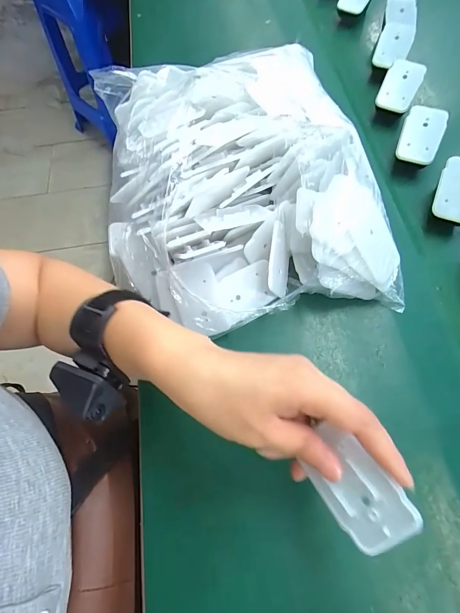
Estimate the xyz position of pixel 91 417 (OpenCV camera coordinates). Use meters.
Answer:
(-0.096, 0.077, 0.227)

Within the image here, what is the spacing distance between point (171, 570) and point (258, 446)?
15.5 cm

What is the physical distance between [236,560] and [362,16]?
714 millimetres

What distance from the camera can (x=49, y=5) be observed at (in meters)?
0.972

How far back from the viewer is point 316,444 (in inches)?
7.70

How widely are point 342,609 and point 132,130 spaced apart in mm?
455

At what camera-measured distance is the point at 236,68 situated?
0.329 m

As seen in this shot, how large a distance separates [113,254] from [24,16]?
1664 mm

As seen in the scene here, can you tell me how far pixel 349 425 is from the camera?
0.584 ft

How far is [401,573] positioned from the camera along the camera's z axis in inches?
9.39

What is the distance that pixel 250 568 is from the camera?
0.261 metres

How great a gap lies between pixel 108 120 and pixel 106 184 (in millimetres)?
225

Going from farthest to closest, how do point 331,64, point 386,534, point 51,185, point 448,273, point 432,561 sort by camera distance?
point 51,185 > point 331,64 > point 448,273 > point 432,561 > point 386,534

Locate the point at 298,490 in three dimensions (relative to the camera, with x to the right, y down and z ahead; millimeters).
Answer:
(58, 156, 280)

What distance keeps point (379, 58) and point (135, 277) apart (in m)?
0.425

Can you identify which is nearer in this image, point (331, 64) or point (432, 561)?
point (432, 561)

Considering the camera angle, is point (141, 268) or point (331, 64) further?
point (331, 64)

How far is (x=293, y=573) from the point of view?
25.5 centimetres

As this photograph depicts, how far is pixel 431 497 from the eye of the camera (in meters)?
0.257

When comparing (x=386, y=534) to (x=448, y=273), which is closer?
(x=386, y=534)

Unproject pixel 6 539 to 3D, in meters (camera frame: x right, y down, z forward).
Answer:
(-0.118, 0.123, 0.174)

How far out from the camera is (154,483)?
283 mm

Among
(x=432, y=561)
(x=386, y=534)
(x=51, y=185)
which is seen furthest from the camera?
(x=51, y=185)
